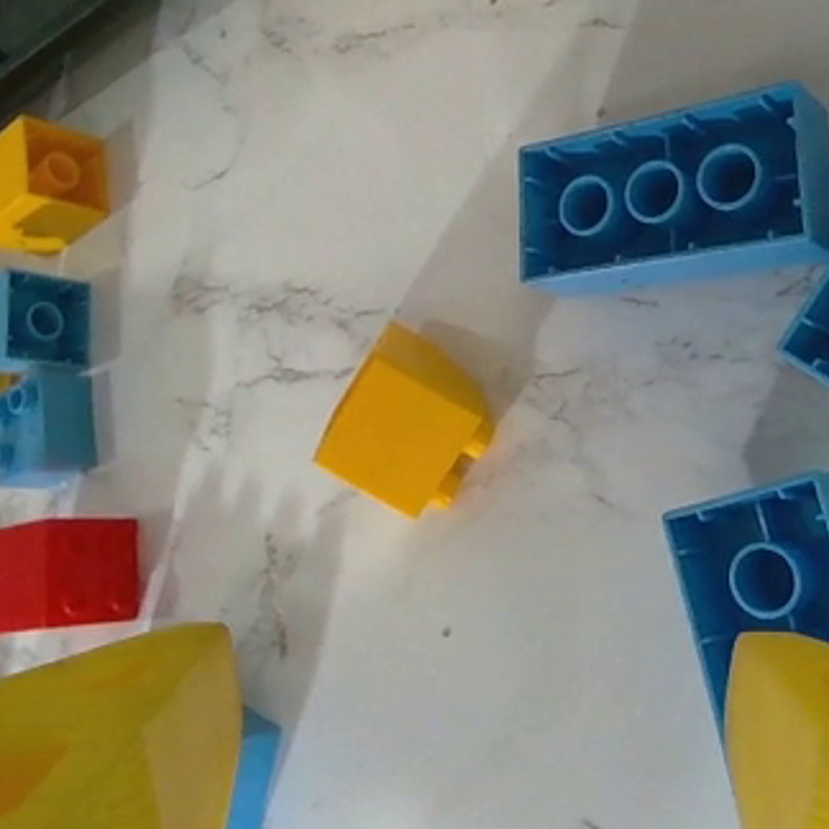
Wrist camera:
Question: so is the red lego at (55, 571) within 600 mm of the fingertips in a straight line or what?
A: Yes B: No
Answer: A

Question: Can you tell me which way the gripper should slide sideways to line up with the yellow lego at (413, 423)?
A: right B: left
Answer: B

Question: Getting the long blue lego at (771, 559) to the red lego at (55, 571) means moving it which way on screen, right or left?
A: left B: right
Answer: A

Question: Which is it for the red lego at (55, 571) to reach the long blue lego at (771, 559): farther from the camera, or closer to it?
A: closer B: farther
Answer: A

